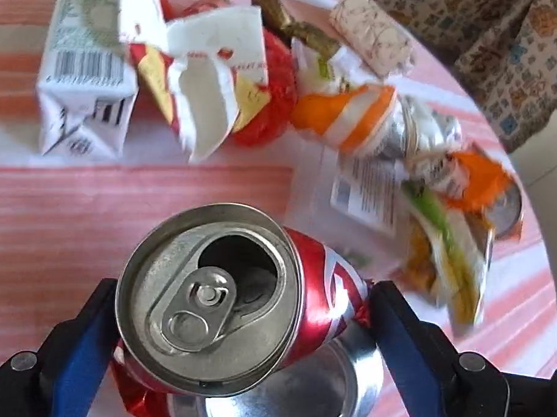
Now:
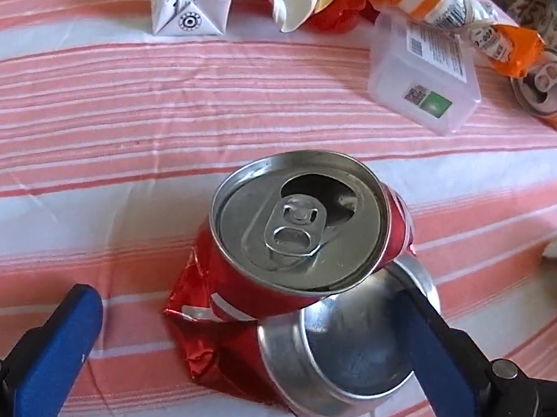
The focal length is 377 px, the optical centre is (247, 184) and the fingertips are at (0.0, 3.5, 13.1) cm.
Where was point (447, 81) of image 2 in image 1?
[370, 240]
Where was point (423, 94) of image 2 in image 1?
[341, 250]
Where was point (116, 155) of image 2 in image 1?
out of view
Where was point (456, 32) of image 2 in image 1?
[396, 160]
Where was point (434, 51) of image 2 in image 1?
[365, 194]
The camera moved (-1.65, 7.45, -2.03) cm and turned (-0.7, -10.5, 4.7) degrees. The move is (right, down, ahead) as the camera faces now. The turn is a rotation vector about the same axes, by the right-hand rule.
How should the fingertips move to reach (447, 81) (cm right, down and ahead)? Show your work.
In image 1: (370, 240)
Lens distortion: too large to triangulate
Estimated depth ~ 17.6 cm
Right of the camera ~ 10.7 cm
Down from the camera ~ -5.5 cm
Offset = (right, down, depth) - fingertips = (10.7, -5.5, 17.6) - (0.0, 3.5, 13.1) = (10.7, -9.0, 4.5) cm
Would closing now pinch that exact spot? no
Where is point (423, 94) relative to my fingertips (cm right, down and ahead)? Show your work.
In image 1: (341, 250)
Lens distortion: too large to triangulate
Estimated depth ~ 18.4 cm
Right of the camera ~ 9.6 cm
Down from the camera ~ -4.9 cm
Offset = (right, down, depth) - fingertips = (9.6, -4.9, 18.4) - (0.0, 3.5, 13.1) = (9.6, -8.4, 5.3) cm
Would closing now pinch that exact spot? no
